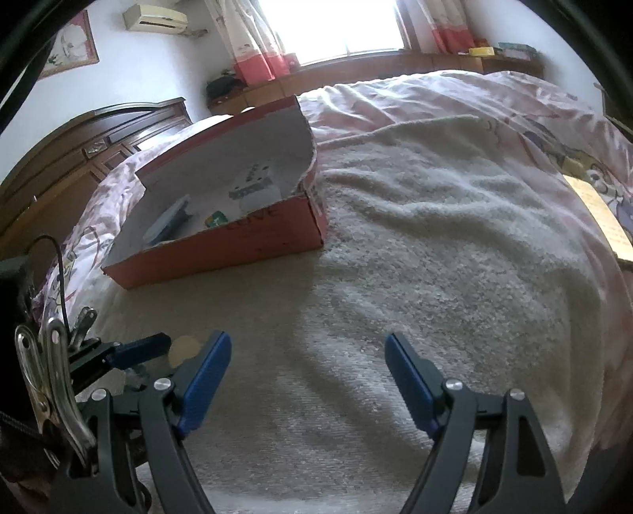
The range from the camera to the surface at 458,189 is 0.182 m.
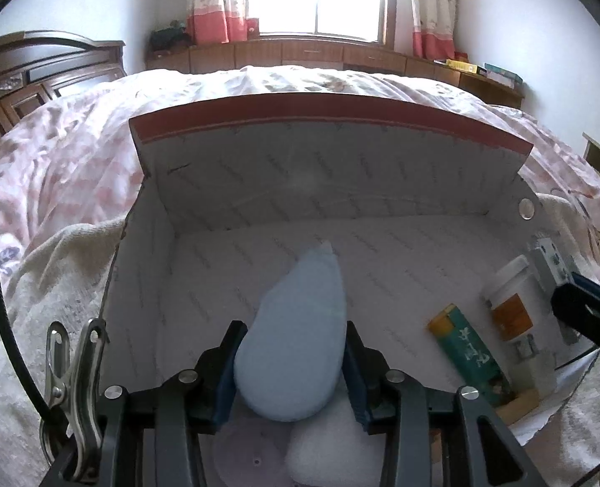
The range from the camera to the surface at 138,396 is 0.061 m.
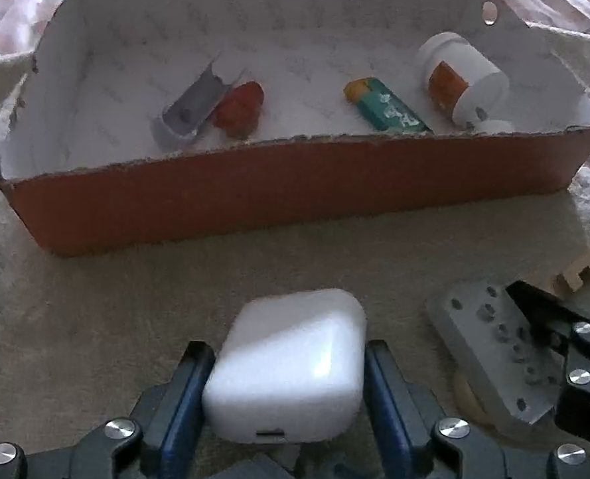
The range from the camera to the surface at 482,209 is 0.187 m.
